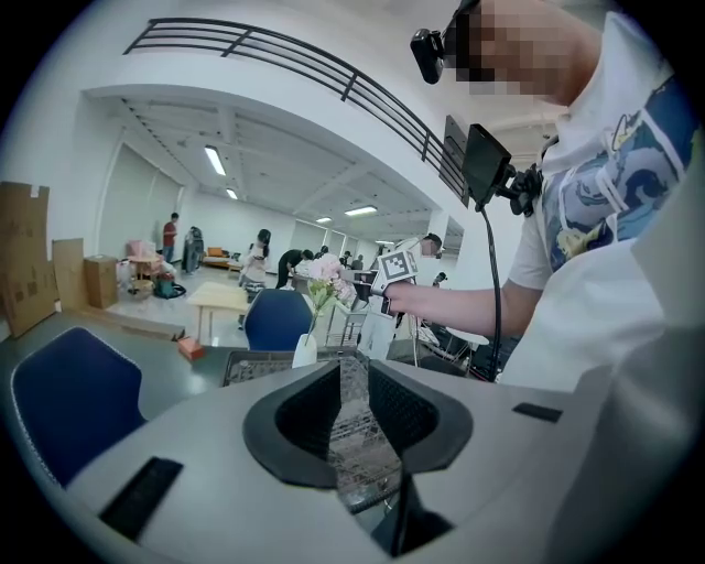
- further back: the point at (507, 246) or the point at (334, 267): The point at (507, 246)
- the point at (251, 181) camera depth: 3.63 meters
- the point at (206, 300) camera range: 1.28 meters
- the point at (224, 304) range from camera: 1.34 meters
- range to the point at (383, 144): 1.67 meters
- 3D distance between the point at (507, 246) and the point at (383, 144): 2.71 meters
